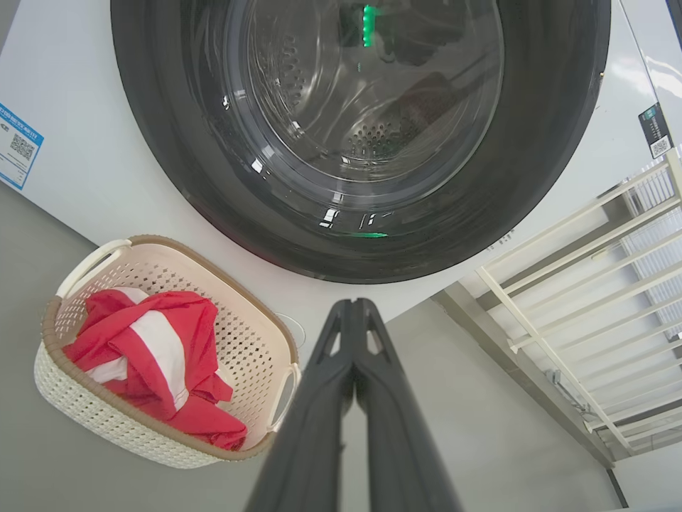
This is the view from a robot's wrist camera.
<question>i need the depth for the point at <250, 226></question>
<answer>Around 463mm.</answer>
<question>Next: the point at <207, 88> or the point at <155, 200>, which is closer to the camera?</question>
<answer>The point at <207, 88>.</answer>
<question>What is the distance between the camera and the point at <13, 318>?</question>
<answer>Around 443mm.</answer>
